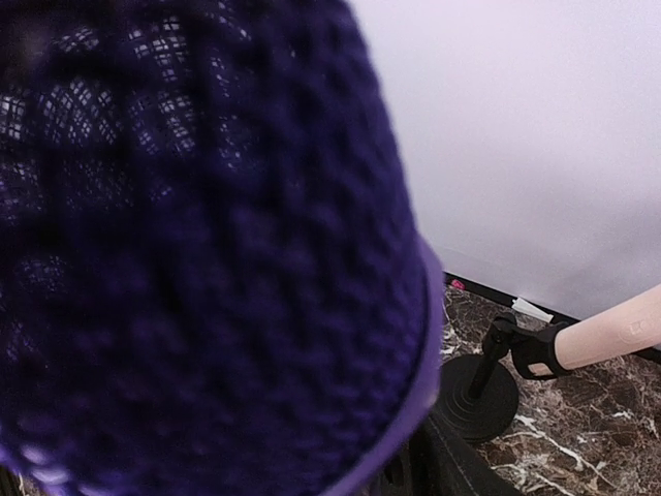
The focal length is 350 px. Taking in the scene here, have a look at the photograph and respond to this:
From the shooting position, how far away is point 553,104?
0.277m

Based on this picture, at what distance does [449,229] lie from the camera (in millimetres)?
472

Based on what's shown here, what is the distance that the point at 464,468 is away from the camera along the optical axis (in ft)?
0.199

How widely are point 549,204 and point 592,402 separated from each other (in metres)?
0.247

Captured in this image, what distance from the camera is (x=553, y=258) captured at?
0.385 meters

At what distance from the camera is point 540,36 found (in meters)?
0.242

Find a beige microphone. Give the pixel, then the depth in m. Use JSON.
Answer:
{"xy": [609, 331], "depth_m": 0.167}

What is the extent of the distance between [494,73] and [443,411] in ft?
1.192

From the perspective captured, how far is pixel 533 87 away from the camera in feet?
0.917

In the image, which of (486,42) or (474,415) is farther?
(474,415)

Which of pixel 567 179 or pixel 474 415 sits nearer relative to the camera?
pixel 567 179

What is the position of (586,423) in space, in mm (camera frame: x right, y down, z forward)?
(309, 203, 297)

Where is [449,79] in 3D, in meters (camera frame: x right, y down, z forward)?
(0.139, -0.182, 0.334)

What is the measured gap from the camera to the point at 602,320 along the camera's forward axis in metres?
0.176

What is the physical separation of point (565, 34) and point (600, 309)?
0.349 meters

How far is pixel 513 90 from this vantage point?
29.6cm

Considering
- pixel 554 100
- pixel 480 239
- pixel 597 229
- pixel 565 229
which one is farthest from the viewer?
pixel 480 239

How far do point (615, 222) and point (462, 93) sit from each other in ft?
0.740
